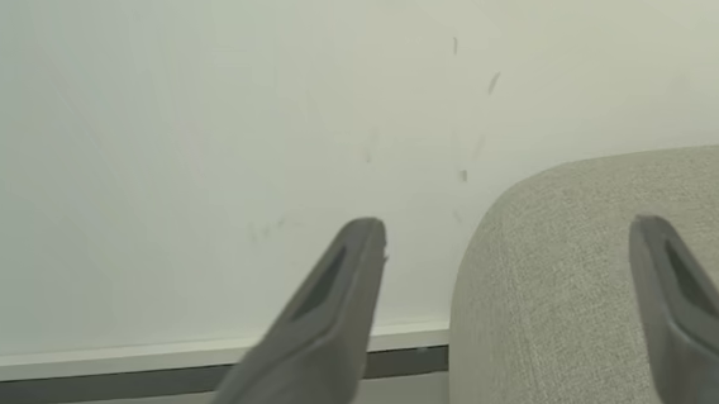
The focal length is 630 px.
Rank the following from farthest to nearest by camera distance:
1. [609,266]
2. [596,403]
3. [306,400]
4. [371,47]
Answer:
[371,47] > [609,266] > [596,403] > [306,400]

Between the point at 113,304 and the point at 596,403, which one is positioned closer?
the point at 596,403

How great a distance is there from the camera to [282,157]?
601mm

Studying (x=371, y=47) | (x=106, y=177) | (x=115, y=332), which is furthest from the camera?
(x=115, y=332)

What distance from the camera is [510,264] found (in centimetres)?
35.4

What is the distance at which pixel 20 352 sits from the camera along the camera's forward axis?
74.2 cm

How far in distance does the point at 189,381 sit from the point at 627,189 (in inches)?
21.47

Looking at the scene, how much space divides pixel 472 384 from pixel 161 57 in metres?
0.389

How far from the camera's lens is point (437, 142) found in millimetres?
575

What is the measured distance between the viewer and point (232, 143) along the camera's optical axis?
601 millimetres

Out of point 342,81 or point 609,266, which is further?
point 342,81

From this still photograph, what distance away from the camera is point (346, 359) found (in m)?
0.092

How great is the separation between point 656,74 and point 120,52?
0.456 metres

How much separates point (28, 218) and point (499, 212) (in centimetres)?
46.3

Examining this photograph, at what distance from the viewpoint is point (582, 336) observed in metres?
0.273

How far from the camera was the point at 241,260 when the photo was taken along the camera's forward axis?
0.659 meters

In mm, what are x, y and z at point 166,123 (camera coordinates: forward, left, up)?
(599, 162, 68)

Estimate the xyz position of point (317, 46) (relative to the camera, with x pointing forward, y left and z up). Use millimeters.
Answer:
(548, 33, 130)

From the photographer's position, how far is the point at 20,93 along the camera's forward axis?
1.969 ft

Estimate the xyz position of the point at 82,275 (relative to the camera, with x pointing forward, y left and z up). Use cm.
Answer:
(68.6, 26.2, -7.3)

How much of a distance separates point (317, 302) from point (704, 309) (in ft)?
0.187

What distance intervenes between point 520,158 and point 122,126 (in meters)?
0.351

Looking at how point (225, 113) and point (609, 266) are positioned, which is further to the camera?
point (225, 113)
